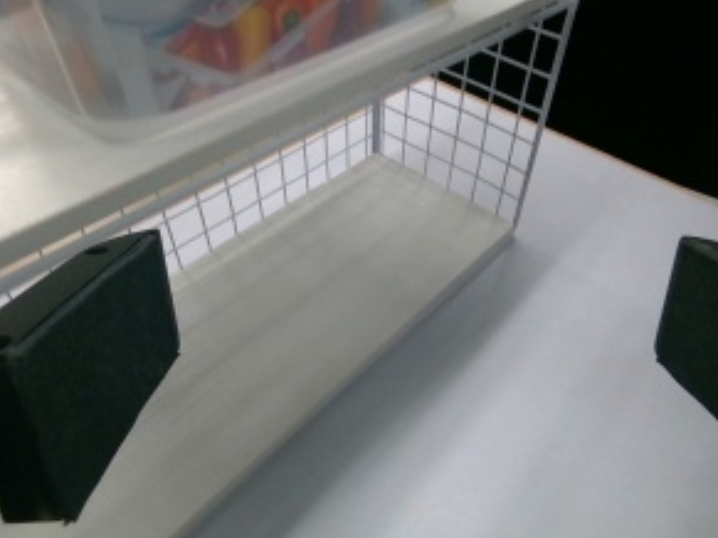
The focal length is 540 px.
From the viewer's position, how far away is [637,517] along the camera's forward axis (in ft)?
0.939

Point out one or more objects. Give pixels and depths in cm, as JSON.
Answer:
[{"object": "box", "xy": [191, 35], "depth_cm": 16.2}]

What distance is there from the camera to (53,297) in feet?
0.240

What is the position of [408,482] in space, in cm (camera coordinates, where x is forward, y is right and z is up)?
(29.9, 2.8, -12.0)

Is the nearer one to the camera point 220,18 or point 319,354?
point 220,18

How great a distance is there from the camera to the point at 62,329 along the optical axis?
0.069m

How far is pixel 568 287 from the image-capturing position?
40.7 cm

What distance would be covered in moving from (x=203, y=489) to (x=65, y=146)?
190mm

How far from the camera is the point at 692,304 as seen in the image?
7.3 centimetres

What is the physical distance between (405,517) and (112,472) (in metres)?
0.158

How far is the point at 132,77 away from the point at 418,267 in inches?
10.69

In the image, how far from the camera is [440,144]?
0.539 metres

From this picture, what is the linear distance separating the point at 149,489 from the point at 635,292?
1.174 feet

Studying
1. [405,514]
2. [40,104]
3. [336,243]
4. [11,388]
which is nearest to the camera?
[11,388]

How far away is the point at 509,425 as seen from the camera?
32.5 cm

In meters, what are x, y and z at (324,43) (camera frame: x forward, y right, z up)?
(0.203, -0.013, 0.085)

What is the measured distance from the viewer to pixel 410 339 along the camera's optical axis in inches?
14.55

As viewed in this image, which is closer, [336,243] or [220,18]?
[220,18]
